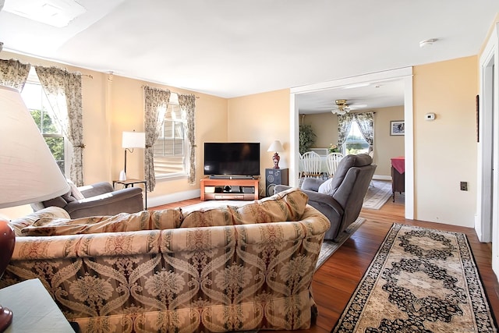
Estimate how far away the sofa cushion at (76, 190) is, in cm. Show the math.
Edge pixels: (67, 178), (80, 199)
Physical size ≈ 26.5 cm
Apparent size = √((80 - 67)² + (199 - 178)²) = 25 px
Focal length ≈ 250 px
Depth = focal length × physical size / apparent size = 250 × 26.5 / 25 = 265.0 cm
